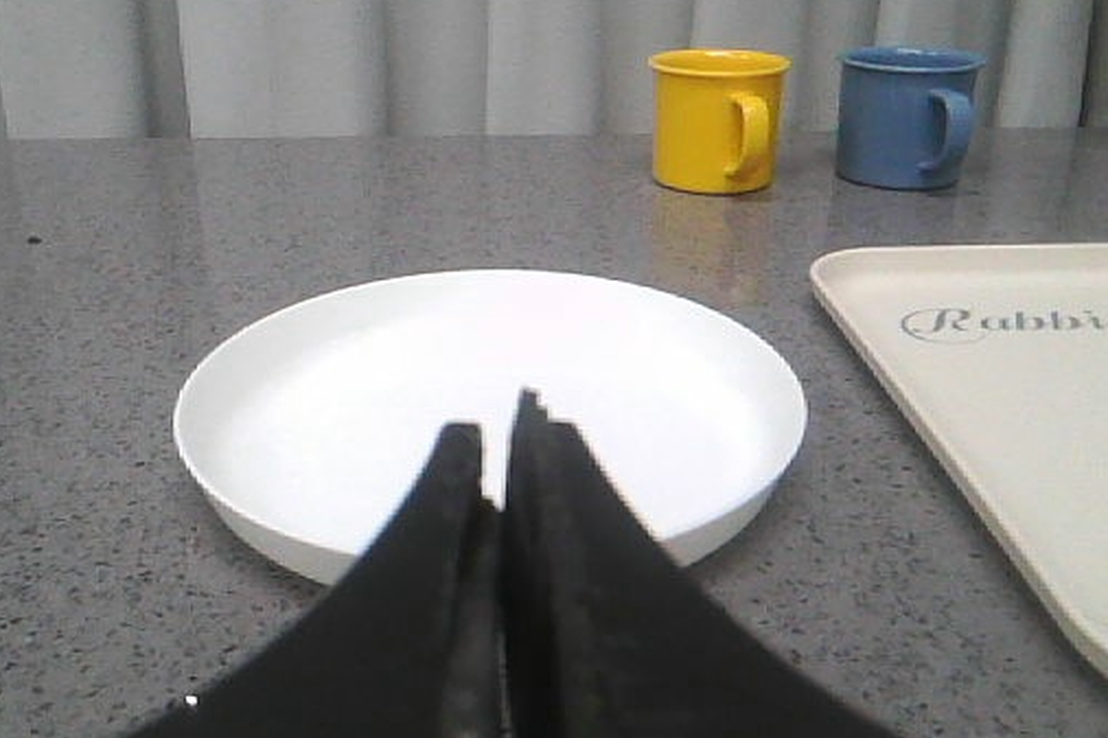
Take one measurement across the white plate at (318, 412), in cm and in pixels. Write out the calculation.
Physical size: about 17.9 cm
Edge pixels: (174, 439), (806, 404)
Size in pixels = sqrt((806 - 174)^2 + (439 - 404)^2) = 633 px
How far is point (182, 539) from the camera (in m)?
0.287
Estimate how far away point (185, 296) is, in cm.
45.4
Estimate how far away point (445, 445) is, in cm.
11.8
